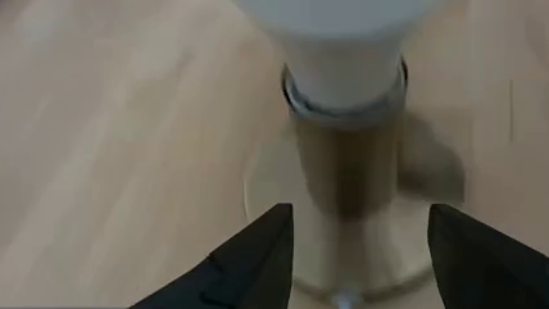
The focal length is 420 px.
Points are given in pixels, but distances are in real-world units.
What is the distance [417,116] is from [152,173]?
14.5cm

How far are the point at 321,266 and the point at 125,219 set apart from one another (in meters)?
0.101

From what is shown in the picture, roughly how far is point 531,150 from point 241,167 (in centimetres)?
14.5

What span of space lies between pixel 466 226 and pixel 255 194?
0.433 ft

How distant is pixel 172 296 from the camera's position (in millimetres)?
63

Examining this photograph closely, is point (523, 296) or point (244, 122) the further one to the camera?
point (244, 122)

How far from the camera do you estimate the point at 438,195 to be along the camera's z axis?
0.186 meters

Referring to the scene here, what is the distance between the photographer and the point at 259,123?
0.771ft

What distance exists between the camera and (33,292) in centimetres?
20.0

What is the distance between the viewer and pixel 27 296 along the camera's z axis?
0.653 ft

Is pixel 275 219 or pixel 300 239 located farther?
pixel 300 239

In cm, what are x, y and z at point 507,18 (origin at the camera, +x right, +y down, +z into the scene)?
(14.7, -8.6, 24.6)

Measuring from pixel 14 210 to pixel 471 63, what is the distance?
262 mm

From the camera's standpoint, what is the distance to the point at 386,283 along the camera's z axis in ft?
0.547

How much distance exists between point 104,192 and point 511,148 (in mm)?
209

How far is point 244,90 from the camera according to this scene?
9.95 inches

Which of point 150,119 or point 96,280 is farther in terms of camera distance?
point 150,119

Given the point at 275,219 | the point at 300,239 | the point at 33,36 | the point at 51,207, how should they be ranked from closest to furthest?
the point at 275,219 < the point at 300,239 < the point at 51,207 < the point at 33,36

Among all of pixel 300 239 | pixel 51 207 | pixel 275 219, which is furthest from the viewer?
pixel 51 207

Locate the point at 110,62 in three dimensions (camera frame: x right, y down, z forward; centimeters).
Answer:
(-10.9, -6.2, 29.3)

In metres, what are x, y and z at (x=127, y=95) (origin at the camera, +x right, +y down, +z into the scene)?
(-0.090, -0.037, 0.270)

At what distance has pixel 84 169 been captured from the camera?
0.787 ft

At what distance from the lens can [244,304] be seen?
0.063 metres
